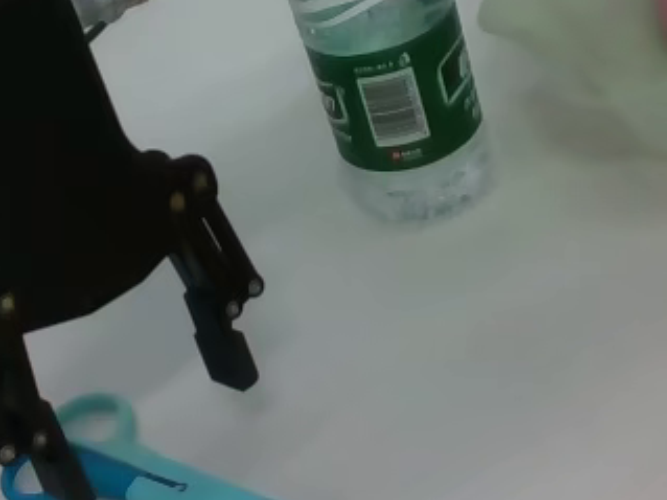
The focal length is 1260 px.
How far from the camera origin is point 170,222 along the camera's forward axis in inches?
14.85

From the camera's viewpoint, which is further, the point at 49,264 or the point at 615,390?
the point at 615,390

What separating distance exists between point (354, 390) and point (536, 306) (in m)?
0.070

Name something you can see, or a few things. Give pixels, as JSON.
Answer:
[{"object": "water bottle", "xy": [375, 7]}]

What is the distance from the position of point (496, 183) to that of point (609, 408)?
13.3 cm

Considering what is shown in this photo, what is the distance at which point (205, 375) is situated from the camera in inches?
18.41

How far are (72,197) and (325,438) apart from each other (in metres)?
0.131

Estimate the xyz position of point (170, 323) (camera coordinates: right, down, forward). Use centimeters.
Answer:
(-6.4, 2.9, 49.8)

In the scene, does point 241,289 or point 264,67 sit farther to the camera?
point 264,67

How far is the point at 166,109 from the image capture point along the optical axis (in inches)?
25.07

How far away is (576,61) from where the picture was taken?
513 mm

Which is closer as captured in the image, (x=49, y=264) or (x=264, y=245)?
(x=49, y=264)

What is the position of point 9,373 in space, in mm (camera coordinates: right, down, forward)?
(-90, 34, 352)

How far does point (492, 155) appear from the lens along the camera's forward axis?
1.730ft

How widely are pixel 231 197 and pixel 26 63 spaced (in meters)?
0.235

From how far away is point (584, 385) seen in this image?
1.363ft

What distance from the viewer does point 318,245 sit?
511 millimetres

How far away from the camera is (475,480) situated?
1.303ft
